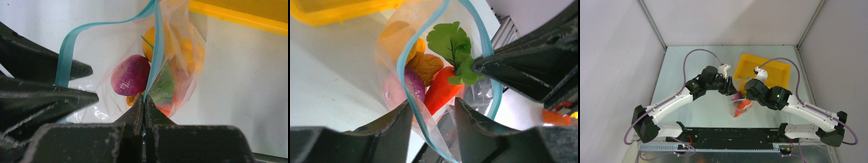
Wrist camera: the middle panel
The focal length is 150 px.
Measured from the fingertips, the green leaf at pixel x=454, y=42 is 7.6 cm away.
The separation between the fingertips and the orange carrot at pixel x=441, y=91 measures 5.7 cm.
